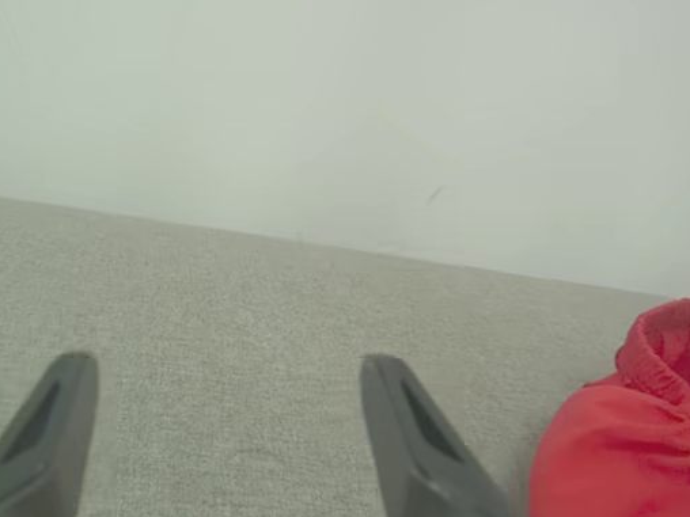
**Question:** If you measured straight from the point at <141, 102> to the point at <444, 367> with a ruler, what would you get in inches?
**Answer:** roughly 14.9 inches

**Question:** camera distance: the point at <276, 482> less than the point at <364, 8>? Reply YES or NO.
**Answer:** YES

**Question:** what is distance of the point at <444, 367> to the camera
In inches, please.
**Answer:** roughly 13.5 inches

**Question:** How far from the point at <364, 8> is the point at <366, 140> in inches?
**Answer:** roughly 4.5 inches

